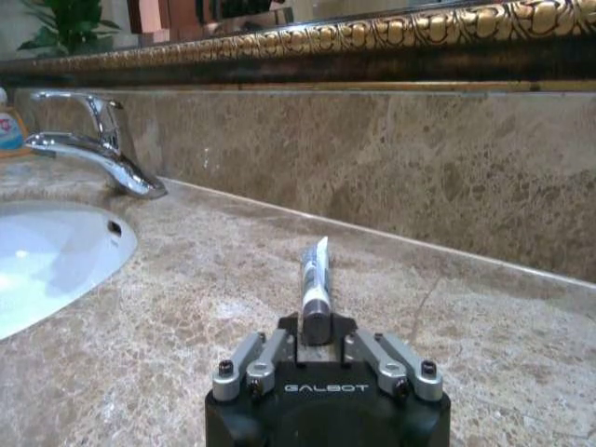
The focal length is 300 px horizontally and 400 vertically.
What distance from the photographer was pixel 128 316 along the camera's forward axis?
252mm

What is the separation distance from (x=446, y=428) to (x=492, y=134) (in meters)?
0.24

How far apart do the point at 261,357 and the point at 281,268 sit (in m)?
0.17

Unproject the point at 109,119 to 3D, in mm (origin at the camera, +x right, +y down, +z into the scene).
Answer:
(-305, -132, 479)

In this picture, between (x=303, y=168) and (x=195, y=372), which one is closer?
(x=195, y=372)

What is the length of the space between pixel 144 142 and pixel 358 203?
1.507ft

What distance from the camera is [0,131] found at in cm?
77.6

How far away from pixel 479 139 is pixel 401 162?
0.07 metres

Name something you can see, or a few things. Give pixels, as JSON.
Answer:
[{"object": "basin", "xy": [46, 250]}]

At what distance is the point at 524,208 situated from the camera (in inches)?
10.94

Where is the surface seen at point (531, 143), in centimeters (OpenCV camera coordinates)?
(20.4, -5.7, 26.7)

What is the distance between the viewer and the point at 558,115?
254 mm

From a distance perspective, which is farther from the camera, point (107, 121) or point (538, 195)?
point (107, 121)

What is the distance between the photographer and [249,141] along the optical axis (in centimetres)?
45.4

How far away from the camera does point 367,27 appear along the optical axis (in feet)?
1.04

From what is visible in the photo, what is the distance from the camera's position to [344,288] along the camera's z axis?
0.28 metres

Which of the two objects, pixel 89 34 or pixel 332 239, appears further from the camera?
pixel 89 34

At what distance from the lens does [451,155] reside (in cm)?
30.5
